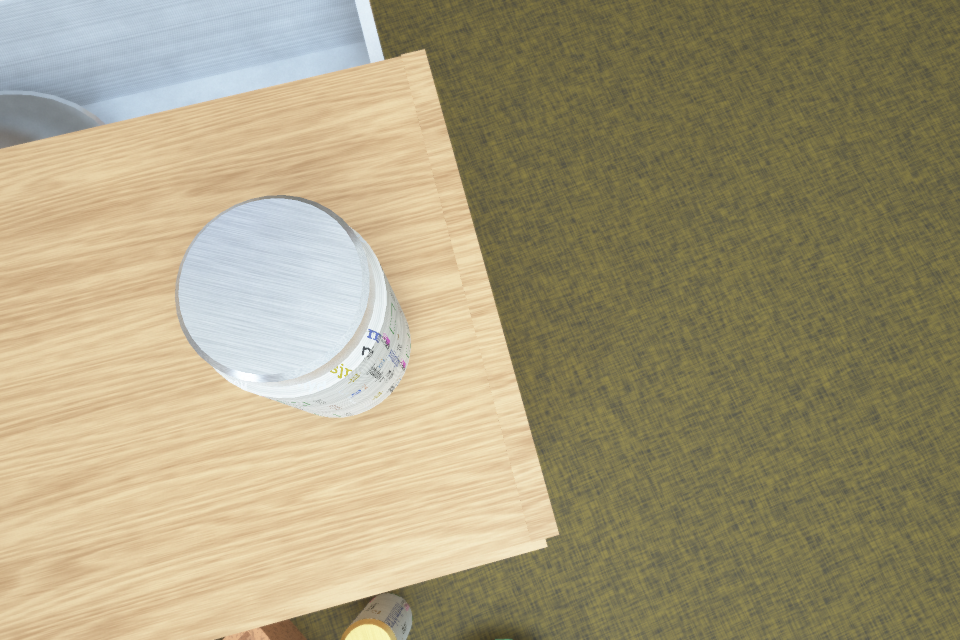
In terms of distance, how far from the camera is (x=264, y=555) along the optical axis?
0.282 m

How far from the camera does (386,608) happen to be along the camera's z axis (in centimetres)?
63.8

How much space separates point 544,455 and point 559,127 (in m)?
0.410

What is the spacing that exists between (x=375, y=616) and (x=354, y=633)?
0.024m

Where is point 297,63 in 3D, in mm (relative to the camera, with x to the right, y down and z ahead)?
(-139, -195, 502)

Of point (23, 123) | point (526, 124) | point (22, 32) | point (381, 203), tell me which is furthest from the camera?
point (526, 124)

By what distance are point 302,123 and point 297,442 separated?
0.512ft

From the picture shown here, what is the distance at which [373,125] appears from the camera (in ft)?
1.074

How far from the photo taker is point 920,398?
0.762m

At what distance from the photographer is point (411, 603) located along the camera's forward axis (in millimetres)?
713

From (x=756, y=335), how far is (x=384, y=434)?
611 millimetres

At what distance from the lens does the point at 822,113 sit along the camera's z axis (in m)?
0.844

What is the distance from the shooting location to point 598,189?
82.1cm

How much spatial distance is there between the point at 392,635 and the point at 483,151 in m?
0.557

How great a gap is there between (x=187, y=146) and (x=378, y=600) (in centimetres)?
51.0

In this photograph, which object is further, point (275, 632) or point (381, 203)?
point (275, 632)

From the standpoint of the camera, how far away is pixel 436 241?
31.4 centimetres

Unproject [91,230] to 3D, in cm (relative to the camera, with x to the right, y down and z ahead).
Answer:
(-18.5, -4.3, 31.5)

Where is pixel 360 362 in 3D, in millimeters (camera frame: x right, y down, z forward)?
(-39, 14, 214)

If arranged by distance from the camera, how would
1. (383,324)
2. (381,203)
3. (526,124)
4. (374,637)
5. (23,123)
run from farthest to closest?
1. (526,124)
2. (374,637)
3. (23,123)
4. (381,203)
5. (383,324)

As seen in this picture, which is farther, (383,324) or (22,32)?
(22,32)

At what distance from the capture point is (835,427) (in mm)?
755
